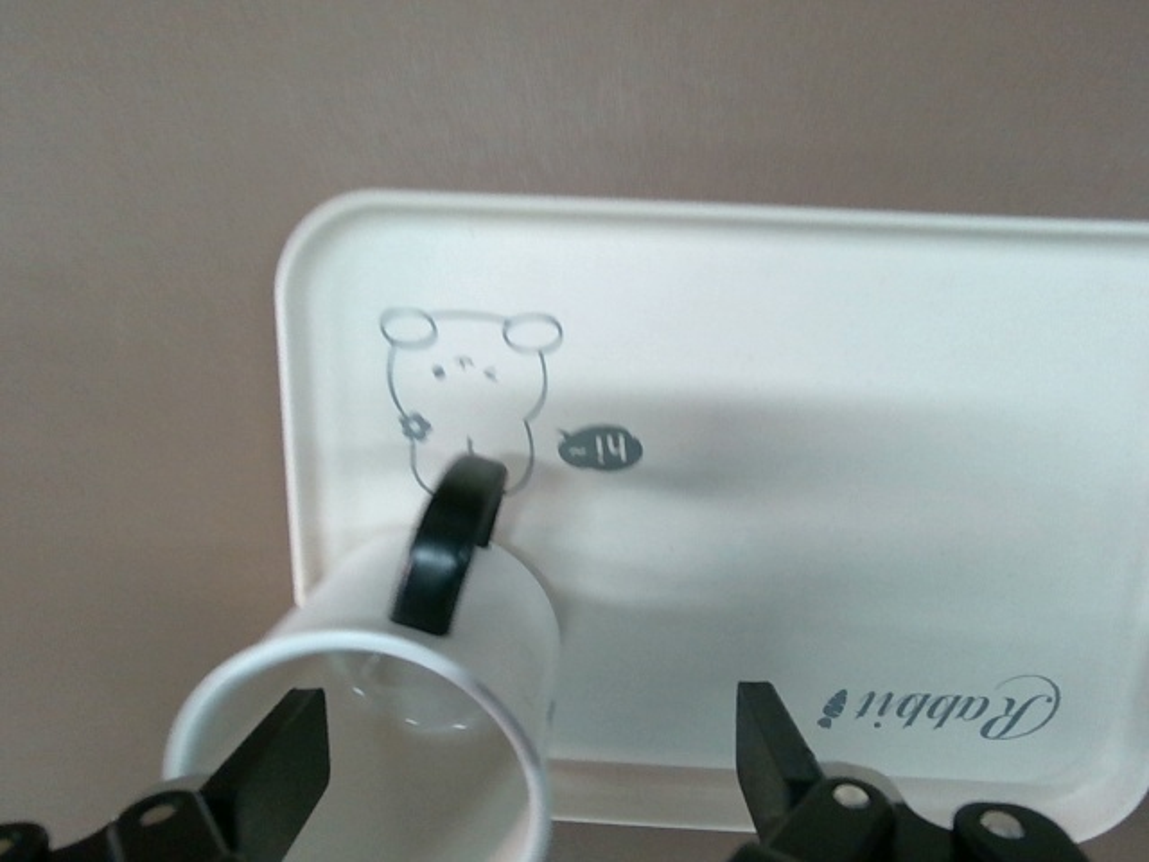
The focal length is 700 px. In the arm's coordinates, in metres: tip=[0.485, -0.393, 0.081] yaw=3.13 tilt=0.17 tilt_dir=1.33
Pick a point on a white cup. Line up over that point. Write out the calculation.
White cup: pixel (512, 620)
Going straight down, the gripper lands at: (559, 556)
Offset right in the image ≈ -0.011 m
Offset up in the image ≈ 0.000 m
Image right, in the arm's axes = (cos(yaw), sin(yaw)) = (cos(3.13), sin(3.13)) = (-1.000, 0.012)
Image up, in the arm's axes = (-sin(yaw), cos(yaw)) = (-0.012, -1.000)
Move = offset right × image right + offset up × image up = -0.011 × (-1.000, 0.012) + 0.000 × (-0.012, -1.000) = (0.011, 0.000) m
Goal = tip + move = (0.485, -0.393) + (0.011, 0.000) = (0.496, -0.393) m
Distance to move = √(0.011² + 0.000²) = 0.011 m
Lined up before the move (within 0.02 m)? 0.011 < 0.02, so yes
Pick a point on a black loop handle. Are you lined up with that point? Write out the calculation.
Black loop handle: pixel (451, 541)
Going straight down, the gripper lands at: (559, 556)
Offset right in the image ≈ -0.021 m
Offset up in the image ≈ 0.034 m
Image right, in the arm's axes = (cos(yaw), sin(yaw)) = (cos(3.13), sin(3.13)) = (-1.000, 0.012)
Image up, in the arm's axes = (-sin(yaw), cos(yaw)) = (-0.012, -1.000)
Move = offset right × image right + offset up × image up = -0.021 × (-1.000, 0.012) + 0.034 × (-0.012, -1.000) = (0.021, -0.034) m
Goal = tip + move = (0.485, -0.393) + (0.021, -0.034) = (0.506, -0.427) m
Distance to move = √(0.021² + (-0.034)²) = 0.040 m
Lined up (within 0.02 m)? 0.040 ≥ 0.02, so no
